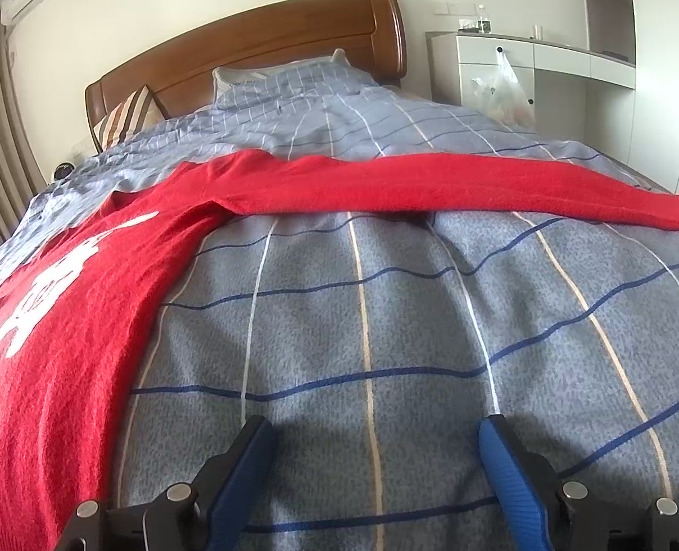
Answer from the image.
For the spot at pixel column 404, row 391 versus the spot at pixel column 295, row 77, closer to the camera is the spot at pixel column 404, row 391.
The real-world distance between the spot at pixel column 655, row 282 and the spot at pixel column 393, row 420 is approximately 5 in.
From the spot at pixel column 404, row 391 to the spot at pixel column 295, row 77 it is 60 in.
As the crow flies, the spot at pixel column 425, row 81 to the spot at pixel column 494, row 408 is 81 in.
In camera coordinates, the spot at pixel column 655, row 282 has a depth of 4 in.
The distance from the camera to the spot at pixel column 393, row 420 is 4 in.
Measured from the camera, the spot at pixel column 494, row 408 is 4 in away.
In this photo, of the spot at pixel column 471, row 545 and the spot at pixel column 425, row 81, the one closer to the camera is the spot at pixel column 471, row 545.
